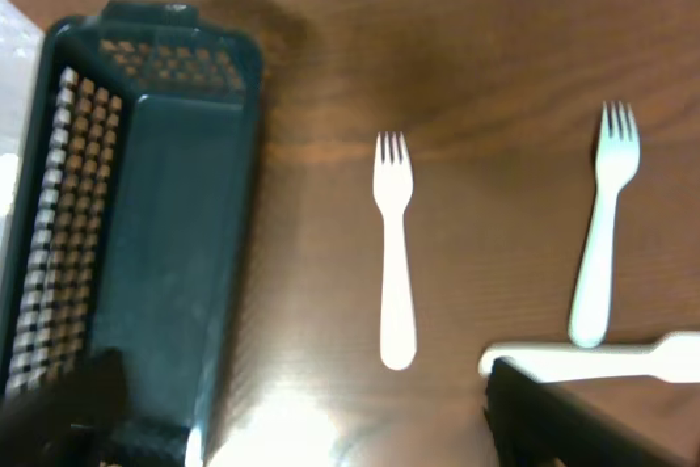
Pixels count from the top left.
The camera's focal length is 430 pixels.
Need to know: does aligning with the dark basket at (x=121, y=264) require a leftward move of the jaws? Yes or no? Yes
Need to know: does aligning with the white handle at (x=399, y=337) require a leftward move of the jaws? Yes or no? No
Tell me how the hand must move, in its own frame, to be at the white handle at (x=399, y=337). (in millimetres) Right: 65 millimetres / down: 117 millimetres / forward: 162 millimetres
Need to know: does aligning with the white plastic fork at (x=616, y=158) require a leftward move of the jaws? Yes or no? No
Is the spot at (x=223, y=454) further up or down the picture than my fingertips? Down
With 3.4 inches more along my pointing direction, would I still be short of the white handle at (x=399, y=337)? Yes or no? Yes
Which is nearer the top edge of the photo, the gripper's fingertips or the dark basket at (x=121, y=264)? The dark basket at (x=121, y=264)
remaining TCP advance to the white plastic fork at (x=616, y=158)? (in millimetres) About 196 millimetres
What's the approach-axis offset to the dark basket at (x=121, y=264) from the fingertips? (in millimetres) About 200 millimetres
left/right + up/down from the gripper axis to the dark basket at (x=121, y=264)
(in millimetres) Left: 134 millimetres / down: 82 millimetres
